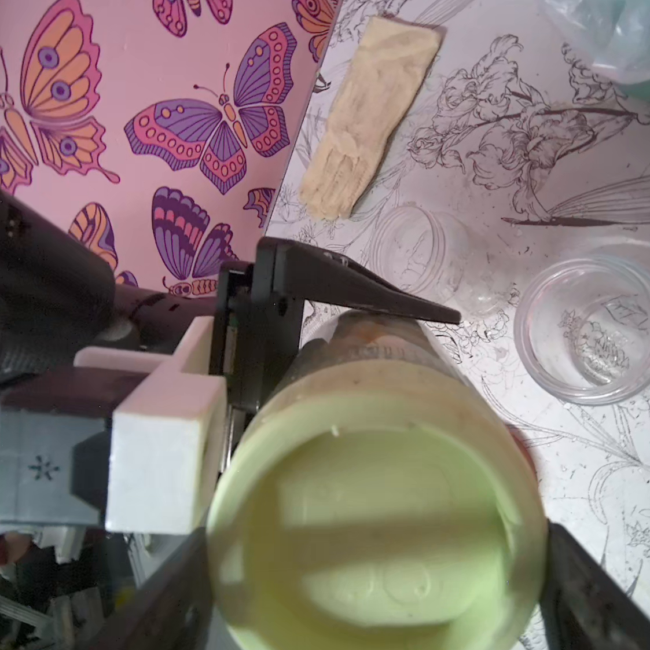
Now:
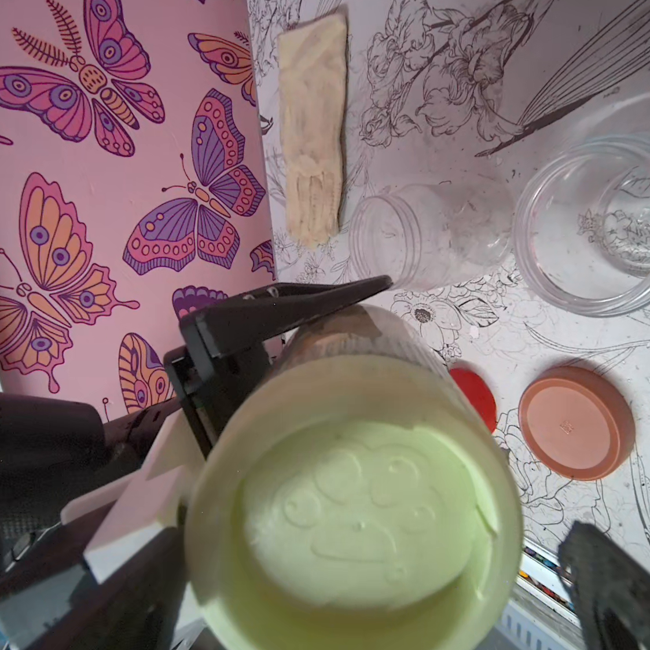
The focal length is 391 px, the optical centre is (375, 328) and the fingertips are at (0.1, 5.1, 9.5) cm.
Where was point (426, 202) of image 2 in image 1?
[454, 237]
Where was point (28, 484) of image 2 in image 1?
[21, 314]
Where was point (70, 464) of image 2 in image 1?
[72, 313]
